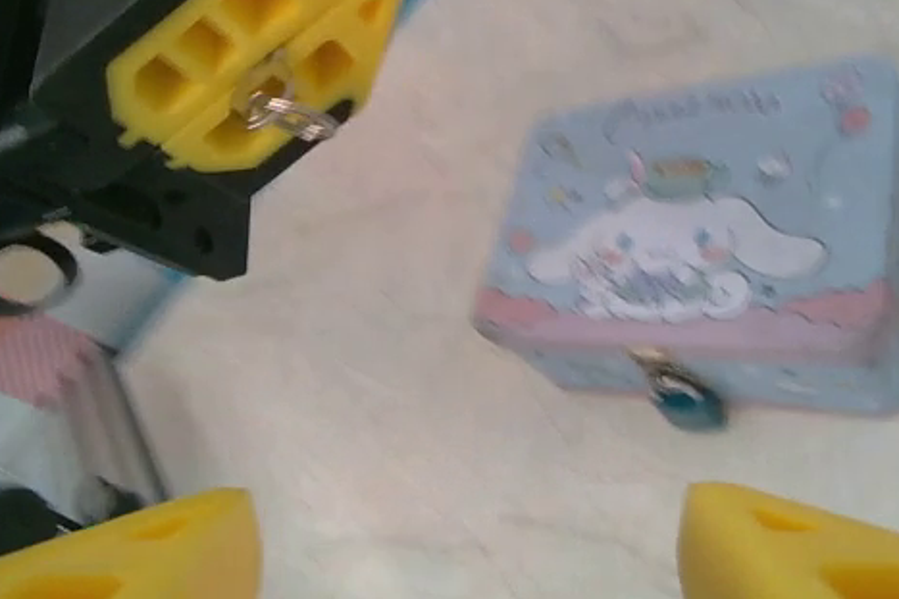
What's the fingertip-to-target distance if the target is the cartoon-printed tin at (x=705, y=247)? About 23.4 centimetres straight-line.
